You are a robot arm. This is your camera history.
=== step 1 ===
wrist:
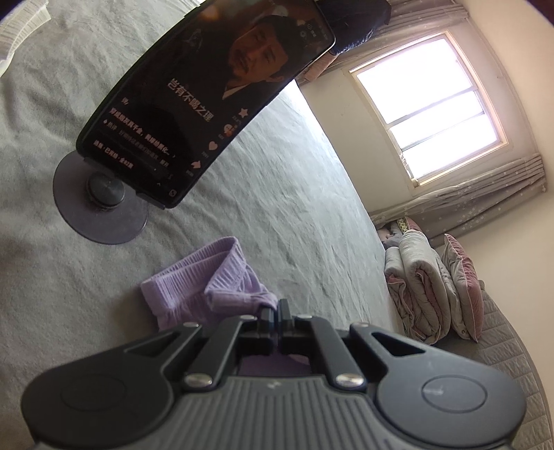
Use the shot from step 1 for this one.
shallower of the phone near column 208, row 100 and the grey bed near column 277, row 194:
the phone
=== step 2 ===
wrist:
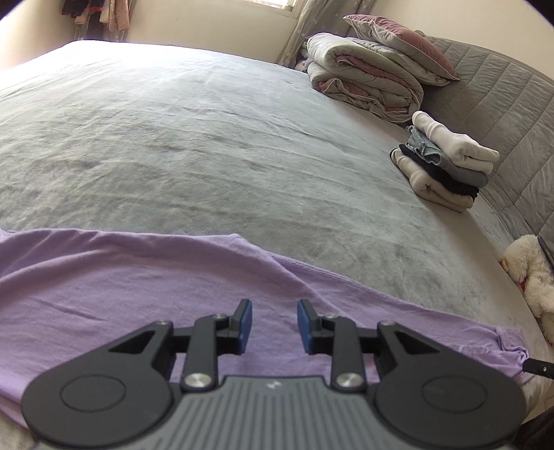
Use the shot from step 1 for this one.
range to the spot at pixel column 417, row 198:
223.3 cm
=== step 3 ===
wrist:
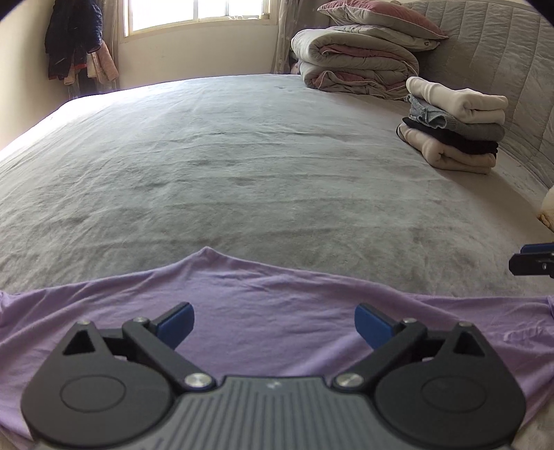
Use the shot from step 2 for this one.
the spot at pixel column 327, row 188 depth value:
35.7 cm
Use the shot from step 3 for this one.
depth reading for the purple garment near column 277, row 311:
17.9 cm
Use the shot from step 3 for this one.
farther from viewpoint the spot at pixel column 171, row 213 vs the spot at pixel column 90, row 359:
the spot at pixel column 171, row 213
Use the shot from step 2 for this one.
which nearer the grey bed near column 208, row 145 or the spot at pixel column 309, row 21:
the grey bed near column 208, row 145
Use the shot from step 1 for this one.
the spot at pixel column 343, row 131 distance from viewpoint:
238.4 cm
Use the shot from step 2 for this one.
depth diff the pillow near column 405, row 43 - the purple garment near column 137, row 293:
55.9 cm
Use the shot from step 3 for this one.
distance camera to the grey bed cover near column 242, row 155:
38.0 cm
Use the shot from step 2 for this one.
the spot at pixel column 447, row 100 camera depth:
86.4 cm
